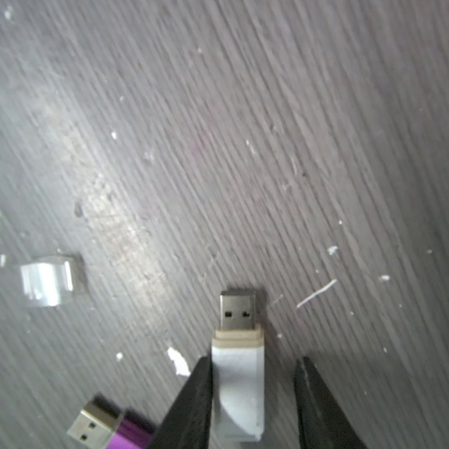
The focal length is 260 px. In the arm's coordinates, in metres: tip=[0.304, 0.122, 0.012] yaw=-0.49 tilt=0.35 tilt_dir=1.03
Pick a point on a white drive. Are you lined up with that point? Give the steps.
White drive: pixel (238, 384)
Spot straight below the gripper: (261, 369)
Error right in the image ~ -0.008 m
Error up in the image ~ 0.002 m
Image right, in the arm's axes = (cos(yaw), sin(yaw)) = (cos(-0.49), sin(-0.49)) = (0.882, -0.471)
Image up, in the arm's axes = (-sin(yaw), cos(yaw)) = (0.471, 0.882)
Move = error right * image right + error up * image up = -0.008 * (0.882, -0.471) + 0.002 * (0.471, 0.882) = (-0.006, 0.006) m
Target = tip + move = (0.304, 0.122) + (-0.006, 0.006) = (0.298, 0.128) m
Distance to move = sqrt((-0.006)**2 + 0.006**2) = 0.008 m
Lined up (within 0.02 m)? 0.008 < 0.02, so yes
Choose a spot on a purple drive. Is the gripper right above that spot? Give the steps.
Purple drive: pixel (127, 431)
Spot straight below the gripper: (261, 369)
Error right in the image ~ -0.050 m
Error up in the image ~ -0.022 m
Image right, in the arm's axes = (cos(yaw), sin(yaw)) = (cos(-0.49), sin(-0.49)) = (0.882, -0.471)
Image up, in the arm's axes = (-sin(yaw), cos(yaw)) = (0.471, 0.882)
Move = error right * image right + error up * image up = -0.050 * (0.882, -0.471) + (-0.022) * (0.471, 0.882) = (-0.054, 0.004) m
Target = tip + move = (0.304, 0.122) + (-0.054, 0.004) = (0.250, 0.126) m
Distance to move = sqrt((-0.054)**2 + 0.004**2) = 0.054 m
Lined up (within 0.02 m)? 0.054 >= 0.02, so no
